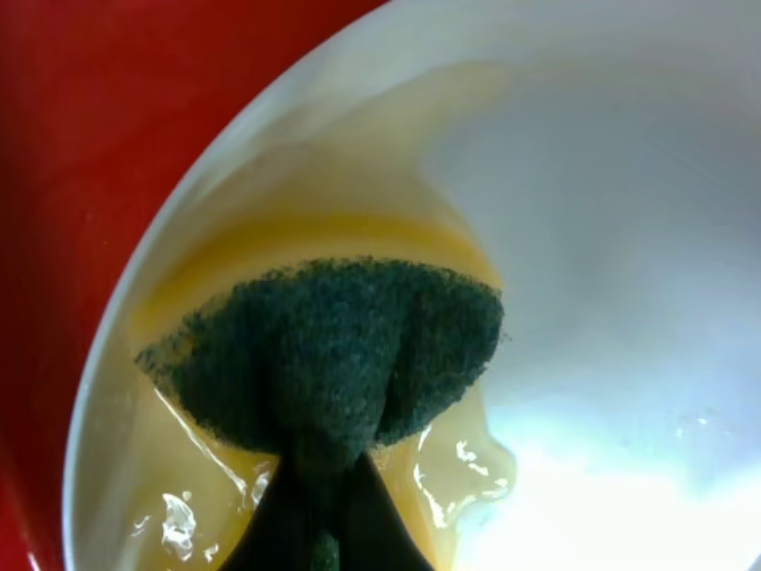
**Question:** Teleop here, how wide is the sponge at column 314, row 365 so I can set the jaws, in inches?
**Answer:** 1.9

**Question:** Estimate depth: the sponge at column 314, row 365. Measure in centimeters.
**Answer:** 8.9

